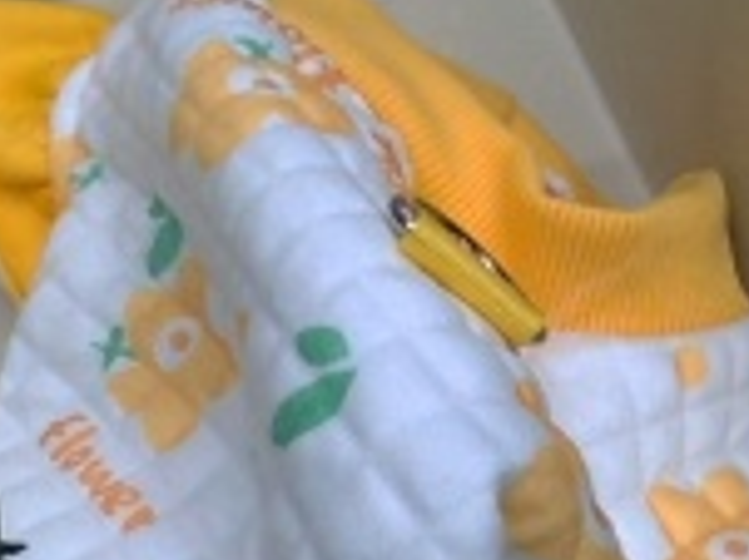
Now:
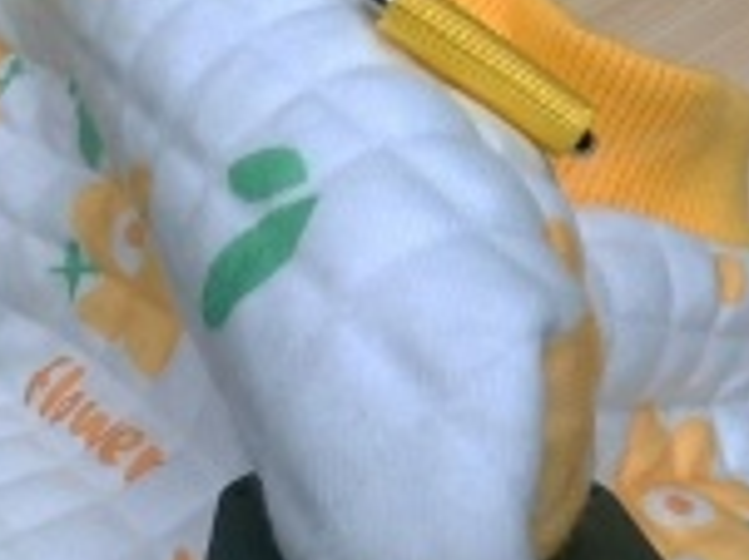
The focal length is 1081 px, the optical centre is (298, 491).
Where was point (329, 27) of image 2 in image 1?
moved
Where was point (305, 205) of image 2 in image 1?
moved
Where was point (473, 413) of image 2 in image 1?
moved
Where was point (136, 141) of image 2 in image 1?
moved
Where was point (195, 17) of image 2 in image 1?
moved
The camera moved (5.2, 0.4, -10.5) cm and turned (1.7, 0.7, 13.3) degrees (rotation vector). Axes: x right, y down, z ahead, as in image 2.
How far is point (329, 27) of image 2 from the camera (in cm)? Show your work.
Match in image 1: it moved, so can't triangulate
Estimated depth ≈ 8.9 cm
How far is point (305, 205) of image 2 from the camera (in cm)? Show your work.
Match in image 1: it moved, so can't triangulate
Estimated depth ≈ 8.2 cm
